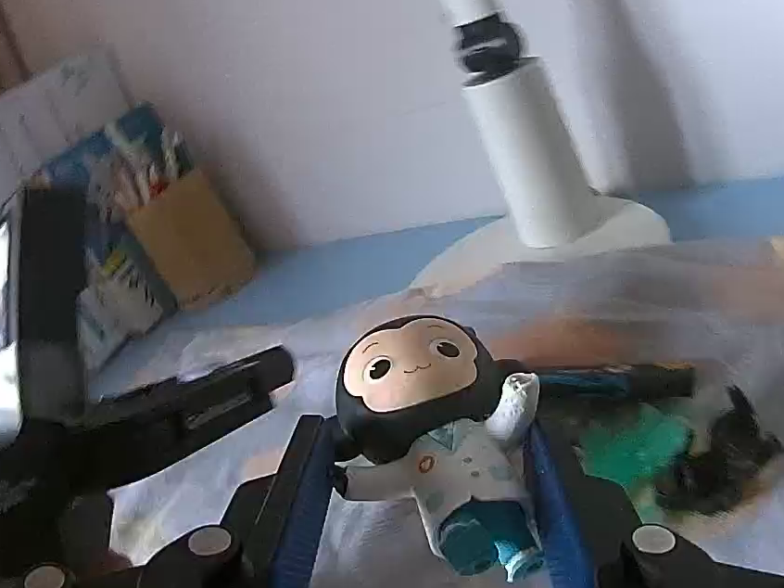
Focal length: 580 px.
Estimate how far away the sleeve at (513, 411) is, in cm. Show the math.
Real size ≈ 1.5 cm
Opposite edges: (499, 443), (531, 372)
Size in pixels = √((531 − 499)² + (443 − 372)²) = 78 px
Distance from the camera = focal length × real size / size in pixels = 580 × 1.5 / 78 = 11.2 cm
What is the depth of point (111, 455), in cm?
14.9
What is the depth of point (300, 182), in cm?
53.8
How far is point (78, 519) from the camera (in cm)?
13.8
